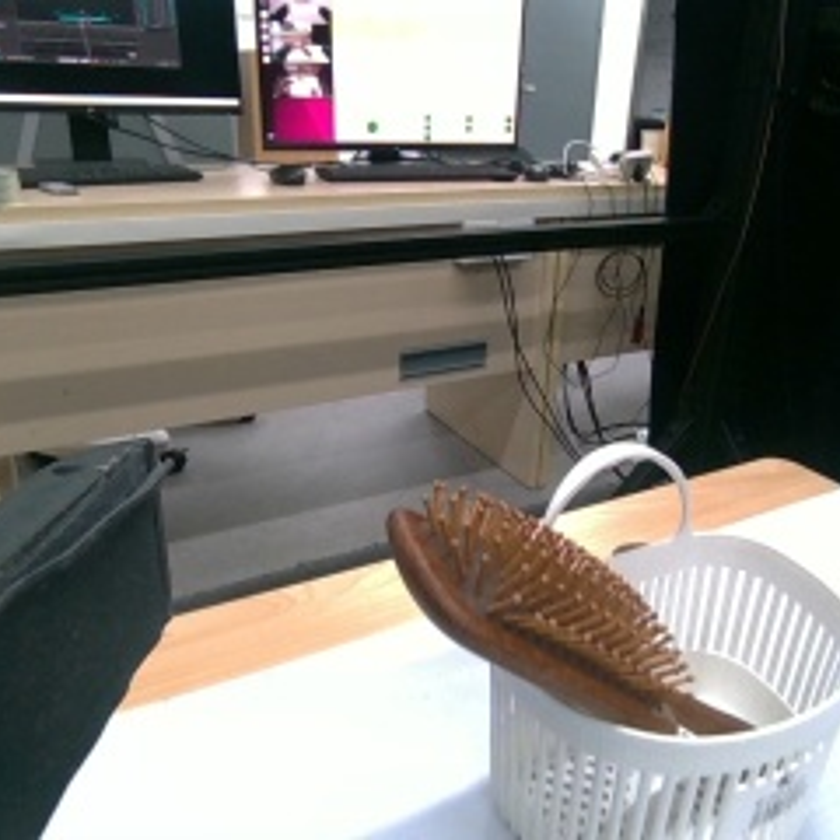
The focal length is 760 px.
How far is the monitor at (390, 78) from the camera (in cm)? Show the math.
True size ≈ 61.7 cm
Edges: (257, 78), (519, 78)
Size in the image = 519 − 257 = 262 px
Distance = focal length × true size / size in the image = 760 × 61.7 / 262 = 179.0 cm
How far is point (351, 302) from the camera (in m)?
1.502
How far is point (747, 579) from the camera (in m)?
0.378
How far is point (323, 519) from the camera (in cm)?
174.3
